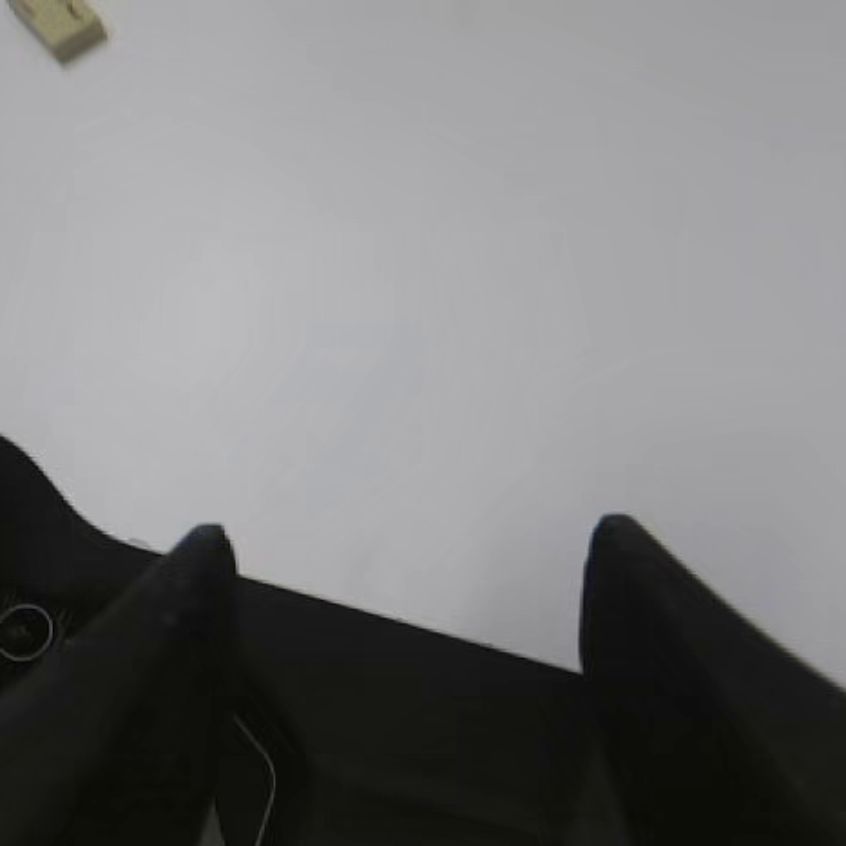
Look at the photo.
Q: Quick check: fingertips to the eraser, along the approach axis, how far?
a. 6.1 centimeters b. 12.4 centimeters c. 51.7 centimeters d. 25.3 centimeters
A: d
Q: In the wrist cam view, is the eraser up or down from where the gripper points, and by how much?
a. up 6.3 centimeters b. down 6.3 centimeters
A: a
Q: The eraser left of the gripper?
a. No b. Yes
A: b
